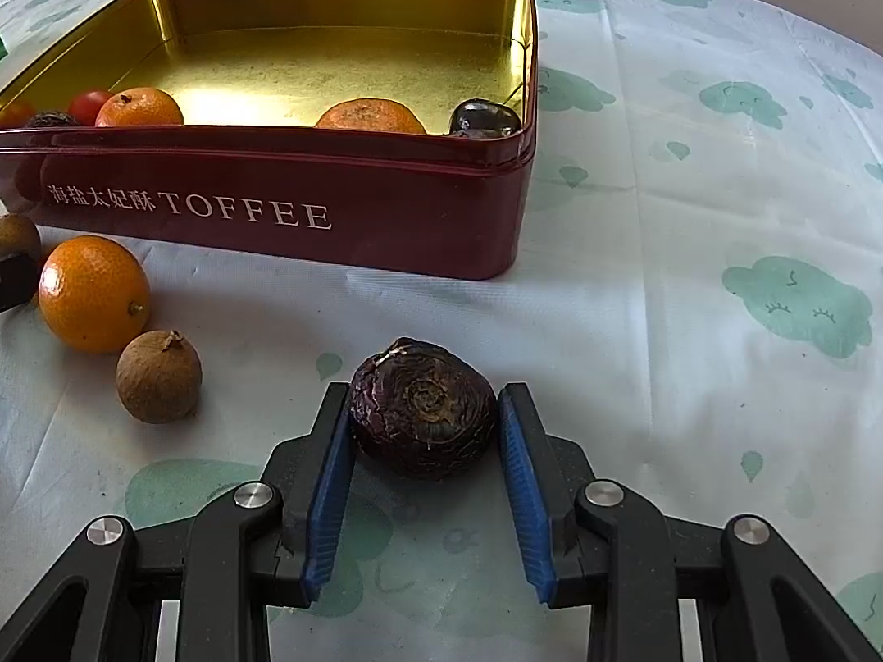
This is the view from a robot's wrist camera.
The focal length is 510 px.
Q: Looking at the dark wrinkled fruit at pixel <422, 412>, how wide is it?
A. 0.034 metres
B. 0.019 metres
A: A.
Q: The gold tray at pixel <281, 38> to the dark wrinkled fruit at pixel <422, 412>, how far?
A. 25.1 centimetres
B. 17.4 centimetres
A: A.
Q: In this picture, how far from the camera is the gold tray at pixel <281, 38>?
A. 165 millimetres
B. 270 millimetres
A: B.
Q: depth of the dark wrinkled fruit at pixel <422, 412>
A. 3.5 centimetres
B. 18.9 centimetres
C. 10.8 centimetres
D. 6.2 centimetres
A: C.
